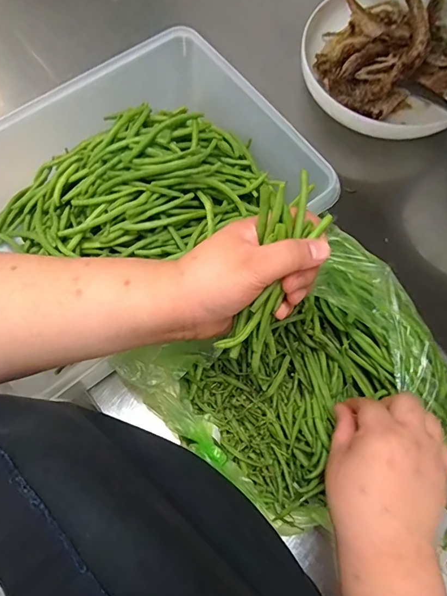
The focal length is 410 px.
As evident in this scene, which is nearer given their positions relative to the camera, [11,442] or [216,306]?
[11,442]

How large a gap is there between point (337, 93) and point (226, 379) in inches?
15.07

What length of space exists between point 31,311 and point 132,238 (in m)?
0.158

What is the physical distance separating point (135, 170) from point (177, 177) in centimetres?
3.9

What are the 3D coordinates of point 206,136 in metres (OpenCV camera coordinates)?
(-0.018, -0.162, 0.442)

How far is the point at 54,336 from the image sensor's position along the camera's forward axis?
280 mm

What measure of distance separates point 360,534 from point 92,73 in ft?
1.598

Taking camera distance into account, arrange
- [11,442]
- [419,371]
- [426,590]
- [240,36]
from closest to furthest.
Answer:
[11,442] < [426,590] < [419,371] < [240,36]

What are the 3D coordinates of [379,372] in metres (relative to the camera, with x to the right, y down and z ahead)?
(0.140, 0.068, 0.371)

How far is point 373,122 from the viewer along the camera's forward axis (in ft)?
1.759

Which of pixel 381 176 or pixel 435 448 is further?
pixel 381 176

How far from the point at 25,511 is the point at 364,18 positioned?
2.109 feet

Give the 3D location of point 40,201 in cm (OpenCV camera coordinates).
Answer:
(-20.6, -10.6, 47.1)

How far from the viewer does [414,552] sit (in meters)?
0.251

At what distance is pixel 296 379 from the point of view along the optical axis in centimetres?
38.7

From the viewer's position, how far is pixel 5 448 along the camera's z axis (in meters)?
0.177

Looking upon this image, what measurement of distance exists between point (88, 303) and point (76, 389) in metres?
0.154

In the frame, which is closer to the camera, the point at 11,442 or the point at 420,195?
the point at 11,442

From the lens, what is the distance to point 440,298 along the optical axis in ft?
2.358

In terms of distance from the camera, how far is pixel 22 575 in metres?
0.147

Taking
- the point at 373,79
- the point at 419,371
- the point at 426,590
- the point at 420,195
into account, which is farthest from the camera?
the point at 420,195

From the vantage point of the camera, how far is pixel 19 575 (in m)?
0.146

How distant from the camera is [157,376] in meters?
0.351
